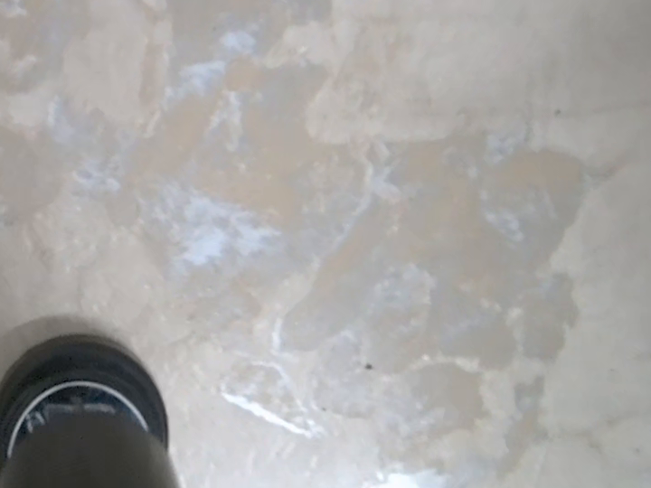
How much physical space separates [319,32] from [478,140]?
0.149 ft

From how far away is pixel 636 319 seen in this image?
0.188 meters

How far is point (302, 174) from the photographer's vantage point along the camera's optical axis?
0.144 metres

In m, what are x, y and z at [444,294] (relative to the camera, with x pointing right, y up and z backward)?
(0.025, -0.011, -0.162)

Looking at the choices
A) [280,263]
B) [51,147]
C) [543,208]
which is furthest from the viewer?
[543,208]

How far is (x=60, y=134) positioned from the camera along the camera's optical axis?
0.117 metres

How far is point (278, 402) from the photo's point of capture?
0.465 ft

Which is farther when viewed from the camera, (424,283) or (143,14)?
(424,283)

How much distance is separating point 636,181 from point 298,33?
93mm

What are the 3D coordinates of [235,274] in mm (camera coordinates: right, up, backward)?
(-20, -6, -137)

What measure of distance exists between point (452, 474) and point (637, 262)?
0.068 metres

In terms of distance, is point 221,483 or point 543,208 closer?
point 221,483

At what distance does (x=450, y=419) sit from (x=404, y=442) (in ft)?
0.041

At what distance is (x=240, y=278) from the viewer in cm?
13.7

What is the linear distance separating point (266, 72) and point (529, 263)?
7.8 cm

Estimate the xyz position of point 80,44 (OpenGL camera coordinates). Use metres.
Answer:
(-0.049, 0.039, -0.119)

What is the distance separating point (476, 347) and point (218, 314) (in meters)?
0.064

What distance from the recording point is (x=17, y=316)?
0.369 ft

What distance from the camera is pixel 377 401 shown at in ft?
0.505

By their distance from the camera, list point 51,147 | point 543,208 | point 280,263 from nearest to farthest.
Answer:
1. point 51,147
2. point 280,263
3. point 543,208

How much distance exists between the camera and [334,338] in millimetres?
149

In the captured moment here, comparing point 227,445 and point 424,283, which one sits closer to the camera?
point 227,445

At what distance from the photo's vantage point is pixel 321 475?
0.483 feet
